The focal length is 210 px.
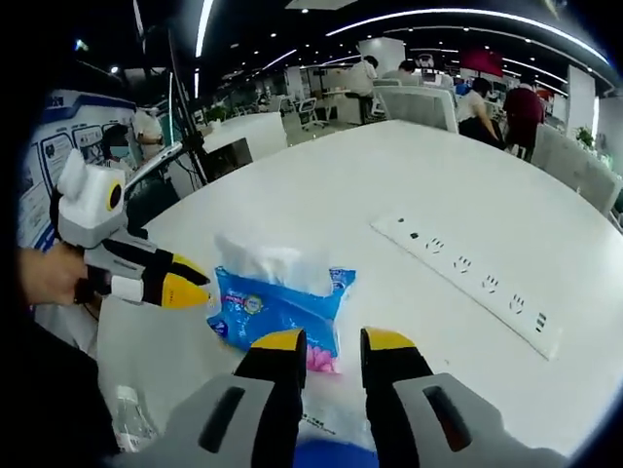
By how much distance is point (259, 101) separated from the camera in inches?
159.86

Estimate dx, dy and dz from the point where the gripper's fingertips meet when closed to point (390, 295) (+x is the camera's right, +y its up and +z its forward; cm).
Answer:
(5.3, -0.4, 7.4)

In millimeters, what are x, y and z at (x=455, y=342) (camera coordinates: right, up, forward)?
(118, -98, 149)

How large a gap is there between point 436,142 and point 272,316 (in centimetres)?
64.2

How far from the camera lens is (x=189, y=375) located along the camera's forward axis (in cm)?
15.0

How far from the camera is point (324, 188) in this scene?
38.2 cm

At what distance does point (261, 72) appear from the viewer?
12.166 feet

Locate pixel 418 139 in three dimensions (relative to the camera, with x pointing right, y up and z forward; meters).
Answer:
(0.282, 0.311, 0.556)

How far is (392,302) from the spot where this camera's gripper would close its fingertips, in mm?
87

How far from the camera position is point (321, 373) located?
15.3cm

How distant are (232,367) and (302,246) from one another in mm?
177

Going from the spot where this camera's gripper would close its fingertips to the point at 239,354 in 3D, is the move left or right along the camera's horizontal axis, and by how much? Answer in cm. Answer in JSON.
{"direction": "left", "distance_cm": 10.2}

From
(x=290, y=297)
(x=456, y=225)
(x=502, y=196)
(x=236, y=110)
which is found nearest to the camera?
(x=290, y=297)

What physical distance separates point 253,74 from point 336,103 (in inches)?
91.92

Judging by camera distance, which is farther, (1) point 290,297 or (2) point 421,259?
(2) point 421,259

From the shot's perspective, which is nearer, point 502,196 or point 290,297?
point 290,297

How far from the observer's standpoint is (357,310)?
196 millimetres

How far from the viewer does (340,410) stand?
122 mm

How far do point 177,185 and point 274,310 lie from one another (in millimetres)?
1877

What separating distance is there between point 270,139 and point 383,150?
1666 mm

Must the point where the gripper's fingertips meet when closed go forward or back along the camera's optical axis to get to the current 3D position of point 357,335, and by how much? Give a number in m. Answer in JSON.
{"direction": "forward", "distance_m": 0.048}

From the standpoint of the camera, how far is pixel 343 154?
50.9cm

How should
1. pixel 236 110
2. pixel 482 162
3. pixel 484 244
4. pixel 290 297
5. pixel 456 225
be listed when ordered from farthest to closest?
pixel 236 110 > pixel 482 162 > pixel 456 225 > pixel 484 244 > pixel 290 297

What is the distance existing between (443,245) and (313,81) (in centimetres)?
555.9

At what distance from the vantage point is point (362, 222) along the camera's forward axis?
11.54 inches

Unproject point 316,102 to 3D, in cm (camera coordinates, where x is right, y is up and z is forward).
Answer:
(-27.3, 306.9, 394.6)
